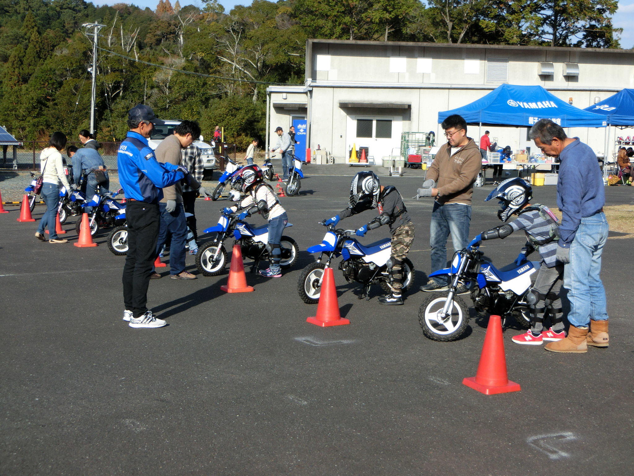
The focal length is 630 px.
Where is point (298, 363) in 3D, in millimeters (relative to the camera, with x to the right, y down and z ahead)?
(-159, 1072, 5352)

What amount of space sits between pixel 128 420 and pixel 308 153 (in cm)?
3128

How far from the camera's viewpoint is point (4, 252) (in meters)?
10.4

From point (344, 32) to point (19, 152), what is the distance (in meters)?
30.7

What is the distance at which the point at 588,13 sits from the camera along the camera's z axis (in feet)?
155

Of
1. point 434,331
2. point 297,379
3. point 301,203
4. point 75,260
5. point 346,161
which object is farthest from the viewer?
point 346,161

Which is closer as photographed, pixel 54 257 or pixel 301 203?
pixel 54 257

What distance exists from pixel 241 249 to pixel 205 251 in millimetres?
544

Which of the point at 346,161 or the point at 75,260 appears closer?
the point at 75,260

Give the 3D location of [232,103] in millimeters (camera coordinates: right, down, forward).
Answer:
(-6254, -9972, 46594)

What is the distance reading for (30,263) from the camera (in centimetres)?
958

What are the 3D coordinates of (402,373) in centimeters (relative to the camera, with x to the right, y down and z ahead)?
(70, 111, 515)

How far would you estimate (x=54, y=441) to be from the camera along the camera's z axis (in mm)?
3912

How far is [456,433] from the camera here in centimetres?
408

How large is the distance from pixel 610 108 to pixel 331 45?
16.2m

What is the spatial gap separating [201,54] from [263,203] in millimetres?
51645

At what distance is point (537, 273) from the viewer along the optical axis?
20.7 feet

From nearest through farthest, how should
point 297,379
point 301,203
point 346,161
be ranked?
1. point 297,379
2. point 301,203
3. point 346,161

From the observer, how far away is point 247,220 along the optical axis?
46.4ft

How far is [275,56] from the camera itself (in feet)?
174

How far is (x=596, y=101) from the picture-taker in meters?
35.9

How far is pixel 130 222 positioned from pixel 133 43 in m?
61.5

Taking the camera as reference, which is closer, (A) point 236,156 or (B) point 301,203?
(B) point 301,203
